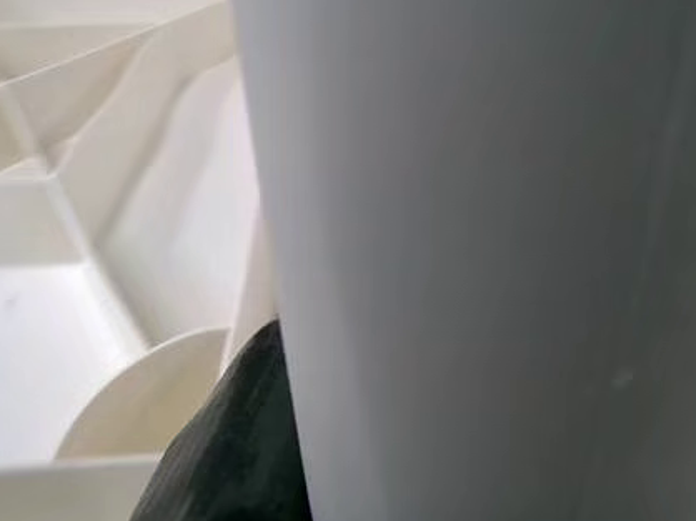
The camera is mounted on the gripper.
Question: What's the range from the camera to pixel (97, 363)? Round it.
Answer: 8 in.

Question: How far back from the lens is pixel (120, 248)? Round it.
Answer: 10 in.

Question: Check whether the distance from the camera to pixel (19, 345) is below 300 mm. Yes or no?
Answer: Yes.

